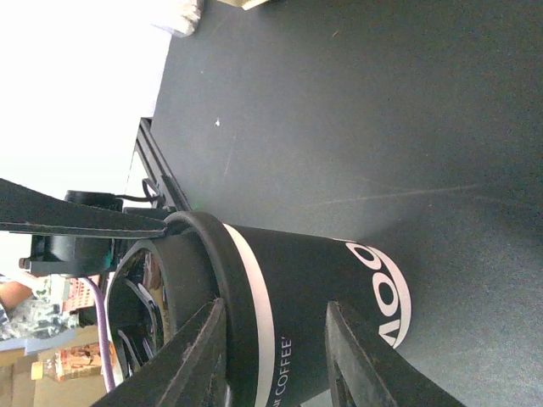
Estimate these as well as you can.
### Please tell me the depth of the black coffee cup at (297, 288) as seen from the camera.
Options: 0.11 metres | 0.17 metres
0.11 metres

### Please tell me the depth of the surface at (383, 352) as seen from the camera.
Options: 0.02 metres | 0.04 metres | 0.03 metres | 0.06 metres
0.06 metres

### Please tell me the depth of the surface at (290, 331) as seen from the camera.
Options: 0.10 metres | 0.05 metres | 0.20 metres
0.10 metres

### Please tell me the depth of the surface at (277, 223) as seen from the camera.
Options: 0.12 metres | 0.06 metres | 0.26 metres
0.26 metres

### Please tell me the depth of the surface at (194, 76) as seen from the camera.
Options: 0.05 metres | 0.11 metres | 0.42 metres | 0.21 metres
0.42 metres

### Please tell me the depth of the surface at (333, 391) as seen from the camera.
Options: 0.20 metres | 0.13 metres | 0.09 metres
0.09 metres

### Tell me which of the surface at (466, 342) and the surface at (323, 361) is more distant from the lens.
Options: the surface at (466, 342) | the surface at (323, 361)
the surface at (466, 342)

